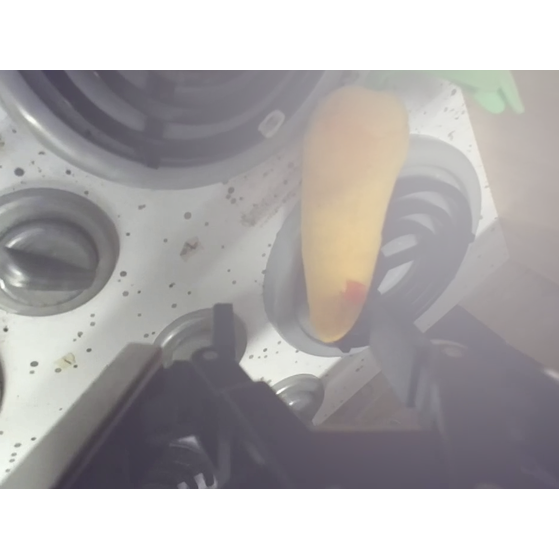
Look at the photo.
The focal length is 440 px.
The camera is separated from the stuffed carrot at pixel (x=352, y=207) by 16.7 centimeters.
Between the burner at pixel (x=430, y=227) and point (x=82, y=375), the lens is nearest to point (x=82, y=375).
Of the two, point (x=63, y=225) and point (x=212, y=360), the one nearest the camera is point (x=212, y=360).
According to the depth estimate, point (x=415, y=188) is 21.7 centimeters from the camera.
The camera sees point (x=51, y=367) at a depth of 18.9 centimeters.
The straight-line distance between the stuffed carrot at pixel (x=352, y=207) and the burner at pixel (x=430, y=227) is 9.0 centimeters.
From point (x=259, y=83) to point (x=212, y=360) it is 9.5 centimeters.
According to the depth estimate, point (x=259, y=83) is 14.9 centimeters from the camera.
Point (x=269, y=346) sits 25.4 centimeters from the camera.
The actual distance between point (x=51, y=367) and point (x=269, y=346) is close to 11.7 centimeters.
